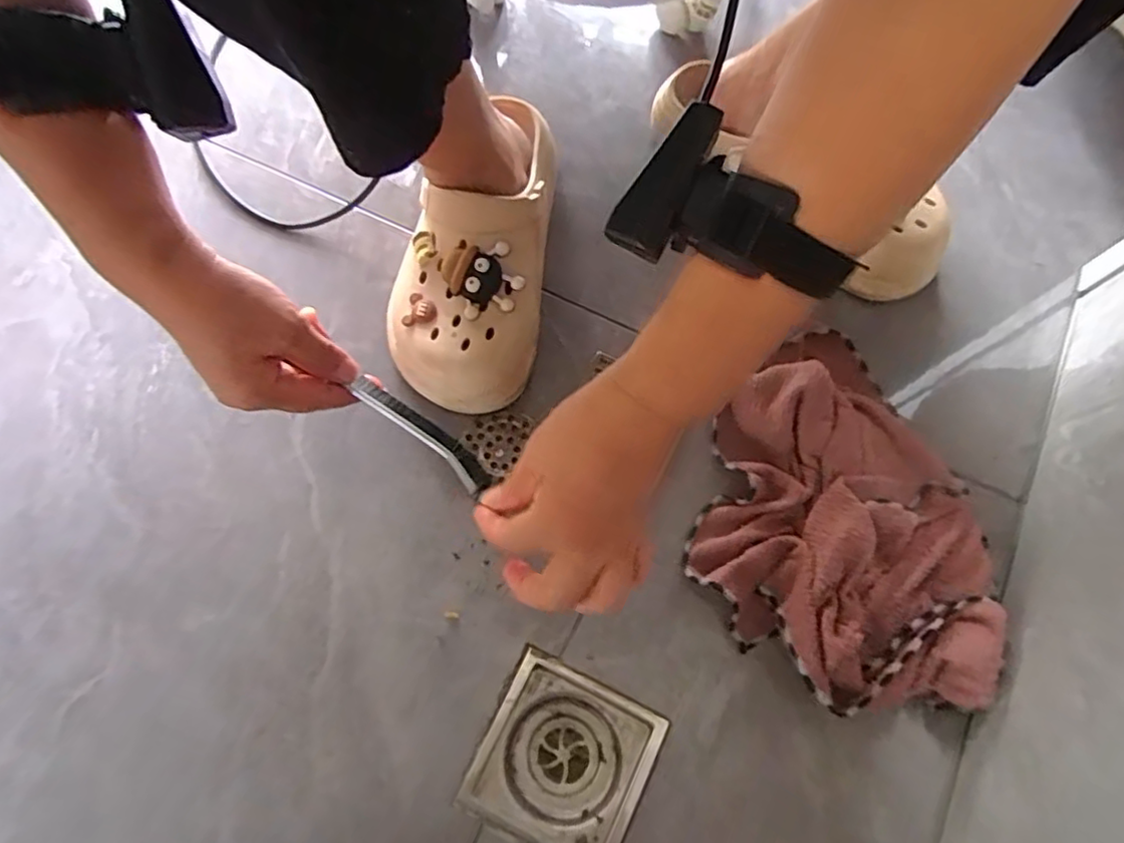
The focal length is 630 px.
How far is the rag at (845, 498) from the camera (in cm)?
40.9
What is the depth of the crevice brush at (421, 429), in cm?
37.3
